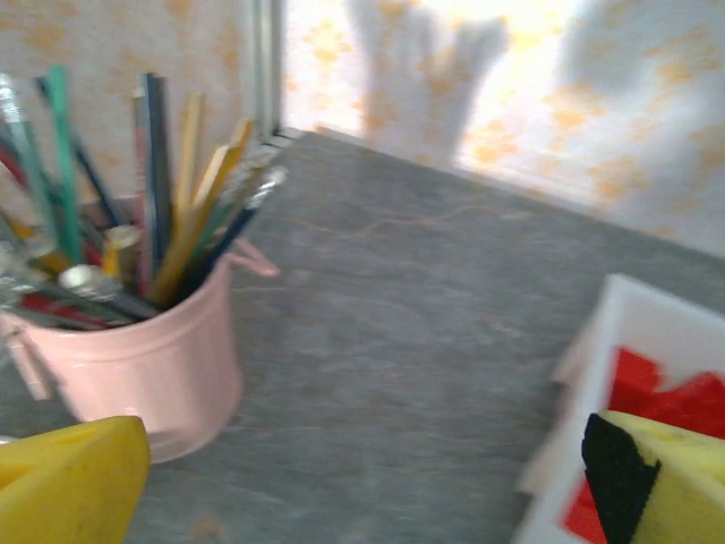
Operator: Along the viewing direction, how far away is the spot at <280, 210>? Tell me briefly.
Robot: The depth of the spot at <280, 210> is 0.434 m.
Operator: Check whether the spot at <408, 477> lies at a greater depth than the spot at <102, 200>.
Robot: yes
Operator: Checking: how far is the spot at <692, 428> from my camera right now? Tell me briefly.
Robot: The z-distance from the camera to the spot at <692, 428> is 0.248 m.
